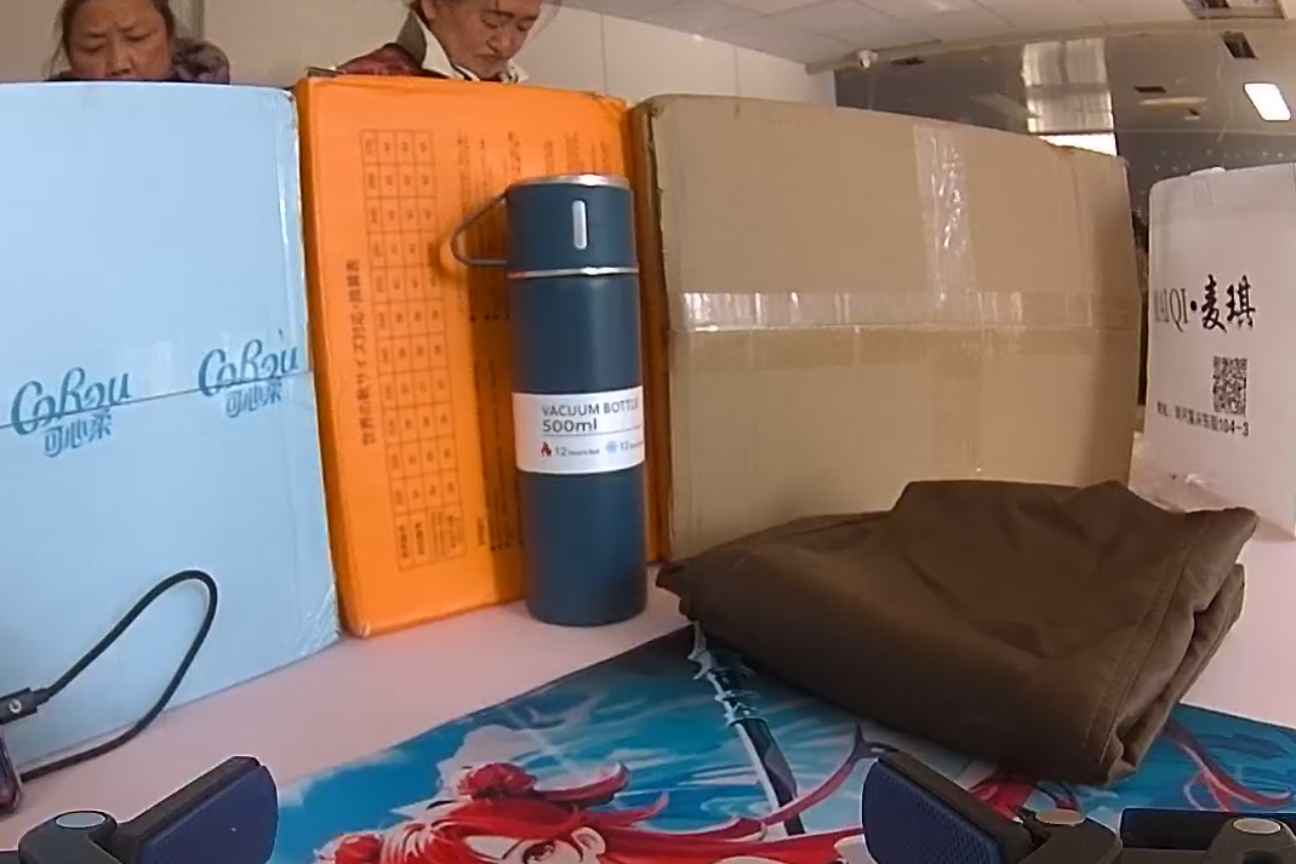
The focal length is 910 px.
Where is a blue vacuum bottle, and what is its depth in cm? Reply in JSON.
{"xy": [578, 401], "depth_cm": 42.7}
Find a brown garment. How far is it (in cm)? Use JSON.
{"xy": [982, 613], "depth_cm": 34.0}
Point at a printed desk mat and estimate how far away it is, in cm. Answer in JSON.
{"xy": [570, 753], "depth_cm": 32.2}
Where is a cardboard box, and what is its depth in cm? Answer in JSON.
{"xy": [885, 304], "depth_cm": 53.0}
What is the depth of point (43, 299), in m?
0.303
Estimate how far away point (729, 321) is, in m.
0.503
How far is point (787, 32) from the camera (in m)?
4.787
